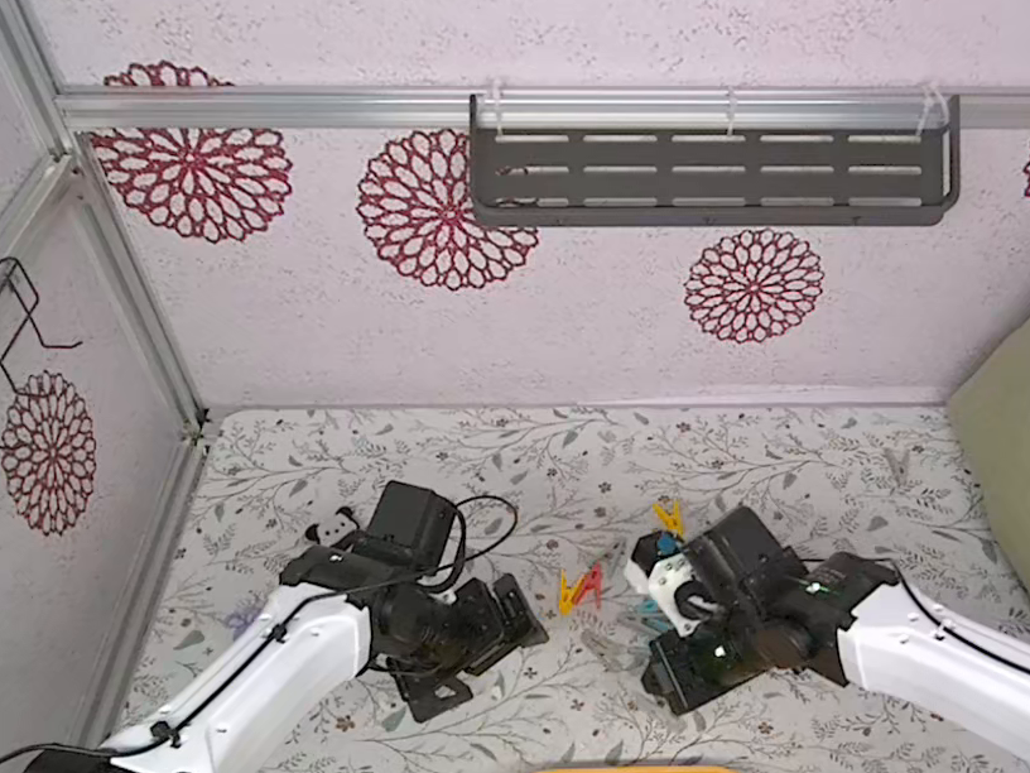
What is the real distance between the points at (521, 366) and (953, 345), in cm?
56.3
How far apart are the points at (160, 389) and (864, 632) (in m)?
0.982
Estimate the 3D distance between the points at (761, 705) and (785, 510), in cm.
26.7
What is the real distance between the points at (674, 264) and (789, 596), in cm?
60.2
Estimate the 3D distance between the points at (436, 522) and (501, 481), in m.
0.442
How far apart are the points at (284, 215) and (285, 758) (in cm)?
59.6
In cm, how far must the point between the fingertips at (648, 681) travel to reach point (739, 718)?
15.5
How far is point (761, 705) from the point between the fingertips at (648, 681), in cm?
17.2
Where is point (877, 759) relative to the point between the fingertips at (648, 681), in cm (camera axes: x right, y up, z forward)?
23.4, -9.2, 7.4
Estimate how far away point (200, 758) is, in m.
0.472
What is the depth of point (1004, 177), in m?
1.043
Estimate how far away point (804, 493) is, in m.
1.159
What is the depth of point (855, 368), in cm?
125.0
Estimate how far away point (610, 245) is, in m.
1.104
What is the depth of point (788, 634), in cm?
62.9
